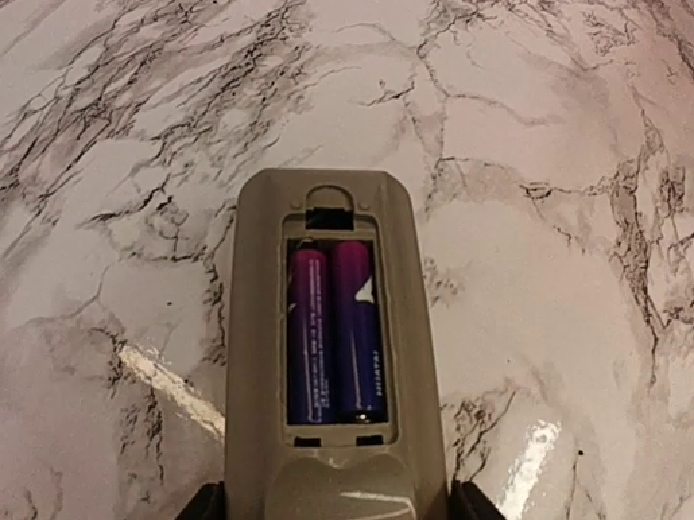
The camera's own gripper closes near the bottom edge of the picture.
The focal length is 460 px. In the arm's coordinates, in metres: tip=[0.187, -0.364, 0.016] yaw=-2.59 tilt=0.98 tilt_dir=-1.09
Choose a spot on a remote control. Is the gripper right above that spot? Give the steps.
Remote control: at (334, 478)
Where the gripper would land: (340, 507)
Error right in the picture ~ -0.003 m
Error up in the picture ~ 0.005 m
Picture right, in the arm's axes = (cos(yaw), sin(yaw)) = (cos(-2.59), sin(-2.59)) = (-0.852, -0.524)
Picture up, in the arm's axes = (-sin(yaw), cos(yaw)) = (0.524, -0.852)
Move = error right * picture right + error up * picture up = -0.003 * (-0.852, -0.524) + 0.005 * (0.524, -0.852) = (0.005, -0.003) m
Goal = tip + move = (0.187, -0.364) + (0.005, -0.003) = (0.192, -0.367) m
Length of the move = sqrt(0.005**2 + (-0.003)**2) = 0.006 m
Lined up (within 0.02 m)? 0.006 < 0.02, so yes
